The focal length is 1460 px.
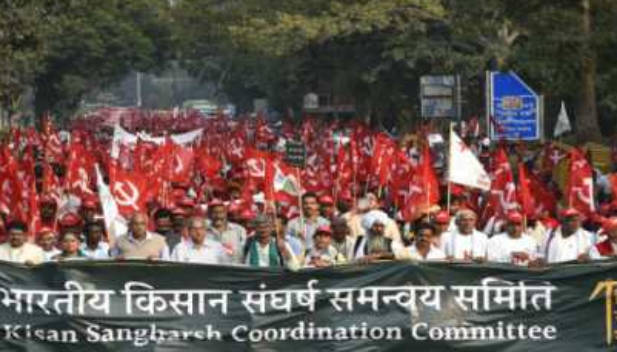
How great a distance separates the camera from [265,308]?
37.7 feet

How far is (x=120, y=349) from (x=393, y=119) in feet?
177

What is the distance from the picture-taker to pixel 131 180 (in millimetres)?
13758

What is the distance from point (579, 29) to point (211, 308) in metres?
22.9

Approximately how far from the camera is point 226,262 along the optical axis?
12102 mm

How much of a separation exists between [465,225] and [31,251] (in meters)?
3.63

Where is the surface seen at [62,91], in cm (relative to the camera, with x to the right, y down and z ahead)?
(-1075, -370, 6321)

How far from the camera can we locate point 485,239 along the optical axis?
12.5m

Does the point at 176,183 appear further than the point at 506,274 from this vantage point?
Yes

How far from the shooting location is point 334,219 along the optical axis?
1354 cm

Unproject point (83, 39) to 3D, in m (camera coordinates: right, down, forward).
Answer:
(-9.47, -5.78, 61.08)

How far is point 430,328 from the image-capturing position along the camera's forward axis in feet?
37.8

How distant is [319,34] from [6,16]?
9.77 meters

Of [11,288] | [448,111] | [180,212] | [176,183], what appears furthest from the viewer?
[448,111]

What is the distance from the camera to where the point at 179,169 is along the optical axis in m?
19.8

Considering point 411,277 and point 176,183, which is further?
point 176,183

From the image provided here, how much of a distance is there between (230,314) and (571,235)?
2999 millimetres

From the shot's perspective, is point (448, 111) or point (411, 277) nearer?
point (411, 277)

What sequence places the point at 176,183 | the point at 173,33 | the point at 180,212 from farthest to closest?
the point at 173,33 > the point at 176,183 > the point at 180,212

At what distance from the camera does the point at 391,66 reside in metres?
53.1

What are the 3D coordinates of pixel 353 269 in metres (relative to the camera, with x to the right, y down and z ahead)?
(0.35, 0.74, 11.51)

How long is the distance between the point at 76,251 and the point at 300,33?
3447 centimetres

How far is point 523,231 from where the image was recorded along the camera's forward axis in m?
12.9
